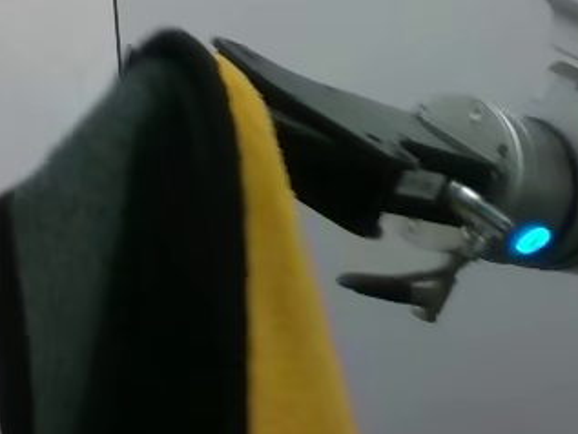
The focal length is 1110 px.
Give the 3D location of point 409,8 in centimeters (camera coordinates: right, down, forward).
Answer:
(9.2, -16.0, 84.5)

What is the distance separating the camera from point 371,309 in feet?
2.806

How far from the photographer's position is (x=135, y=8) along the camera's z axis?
2.862 feet

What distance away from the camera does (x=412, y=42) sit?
2.772ft

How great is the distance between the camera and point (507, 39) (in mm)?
836

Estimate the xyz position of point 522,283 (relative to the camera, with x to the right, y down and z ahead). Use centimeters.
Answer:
(17.6, 5.0, 84.1)

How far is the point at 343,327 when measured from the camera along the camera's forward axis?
858 millimetres

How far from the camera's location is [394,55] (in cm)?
84.7

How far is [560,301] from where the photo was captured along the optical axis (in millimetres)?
838

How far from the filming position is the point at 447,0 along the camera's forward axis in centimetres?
84.2

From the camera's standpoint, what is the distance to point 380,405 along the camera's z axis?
85.6 cm
